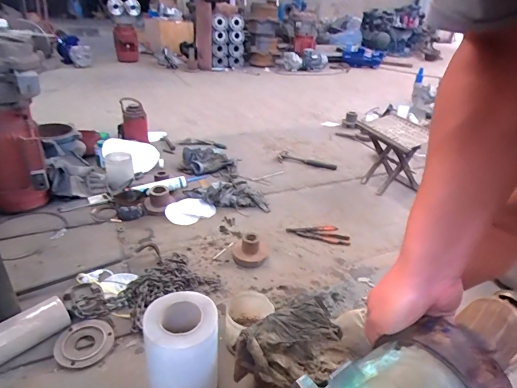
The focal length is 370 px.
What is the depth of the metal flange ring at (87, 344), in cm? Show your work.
Edge pixels: (54, 344), (114, 344)
Physical size across the line of sight ≈ 14.9 cm
Size in the image = 114 - 54 = 60 px
Distance from the camera = focal length * physical size / size in the image = 370 * 14.9 / 60 = 91.9 cm
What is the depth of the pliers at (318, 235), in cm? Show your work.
Edge pixels: (286, 228), (350, 243)
Physical size across the line of sight ≈ 25.3 cm
Size in the image = sqrt((350 - 286)^2 + (243 - 228)^2) = 66 px
Distance from the camera = focal length * physical size / size in the image = 370 * 25.3 / 66 = 141.8 cm
